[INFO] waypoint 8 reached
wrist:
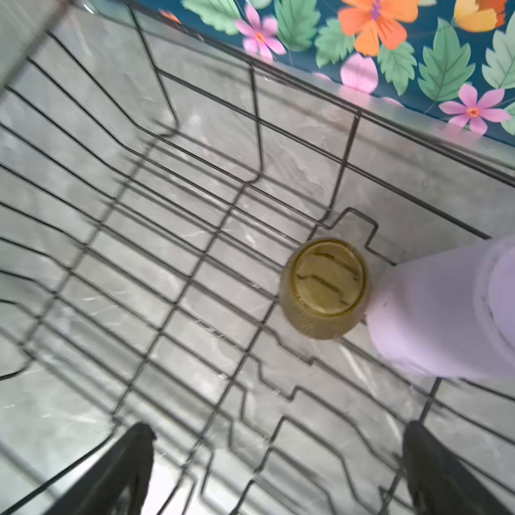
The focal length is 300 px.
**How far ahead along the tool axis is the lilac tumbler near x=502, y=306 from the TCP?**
46 mm forward.

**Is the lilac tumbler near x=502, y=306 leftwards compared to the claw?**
nope

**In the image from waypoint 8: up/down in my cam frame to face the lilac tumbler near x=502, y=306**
The gripper should go up.

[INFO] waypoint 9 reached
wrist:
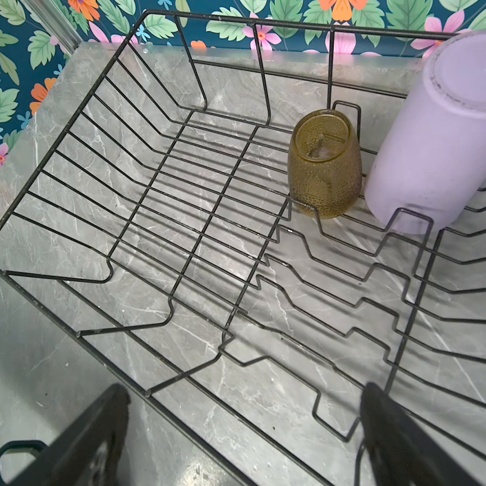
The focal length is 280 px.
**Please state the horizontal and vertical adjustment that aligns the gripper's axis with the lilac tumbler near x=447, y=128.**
Adjust 122 mm right and 68 mm up.

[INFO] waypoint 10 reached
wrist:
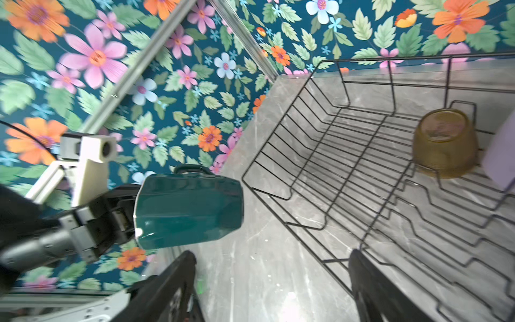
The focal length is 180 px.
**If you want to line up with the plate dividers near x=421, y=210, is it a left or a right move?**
right

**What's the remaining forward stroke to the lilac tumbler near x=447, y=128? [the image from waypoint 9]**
108 mm along the approach axis.

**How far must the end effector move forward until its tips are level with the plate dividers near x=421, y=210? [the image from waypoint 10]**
The plate dividers near x=421, y=210: 155 mm.

